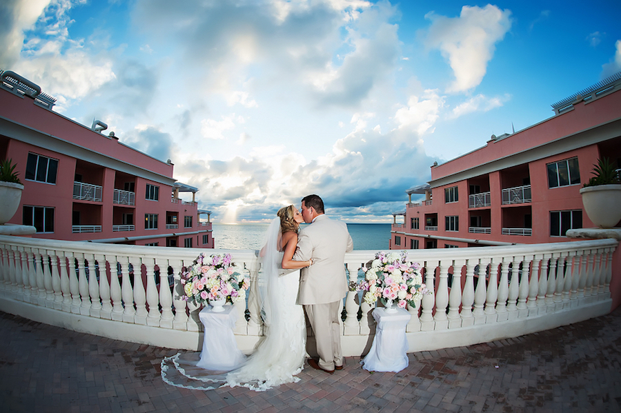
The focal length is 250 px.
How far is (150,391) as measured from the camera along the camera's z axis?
2.65 meters

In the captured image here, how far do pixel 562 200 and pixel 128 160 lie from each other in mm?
32895

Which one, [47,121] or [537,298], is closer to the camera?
[537,298]

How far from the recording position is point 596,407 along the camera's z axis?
2363 millimetres

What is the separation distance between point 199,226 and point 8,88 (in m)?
28.3

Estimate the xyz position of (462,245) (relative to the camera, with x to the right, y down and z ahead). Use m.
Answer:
(14.84, 3.77, 24.28)

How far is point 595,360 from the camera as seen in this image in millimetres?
3119

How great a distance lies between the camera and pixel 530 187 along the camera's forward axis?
17.2 metres

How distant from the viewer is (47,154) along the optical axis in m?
15.6

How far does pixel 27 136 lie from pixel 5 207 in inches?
546

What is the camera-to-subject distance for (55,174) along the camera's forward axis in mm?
16406

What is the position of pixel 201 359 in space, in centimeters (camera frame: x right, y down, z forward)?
(-138, 193, 314)

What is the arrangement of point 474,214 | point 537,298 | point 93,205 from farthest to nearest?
point 474,214 > point 93,205 > point 537,298

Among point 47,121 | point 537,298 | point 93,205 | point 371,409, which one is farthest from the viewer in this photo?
point 93,205

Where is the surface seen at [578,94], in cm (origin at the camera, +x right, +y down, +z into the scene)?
(1594, -665, 1480)

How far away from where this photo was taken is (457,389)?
269 cm

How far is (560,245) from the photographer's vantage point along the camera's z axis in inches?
161

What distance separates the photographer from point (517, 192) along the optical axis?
61.4 ft

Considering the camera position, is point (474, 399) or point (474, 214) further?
point (474, 214)

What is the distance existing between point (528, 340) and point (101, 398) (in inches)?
216

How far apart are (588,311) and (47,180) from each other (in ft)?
80.9

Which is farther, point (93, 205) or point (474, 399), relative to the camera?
point (93, 205)

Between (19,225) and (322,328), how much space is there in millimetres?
6942
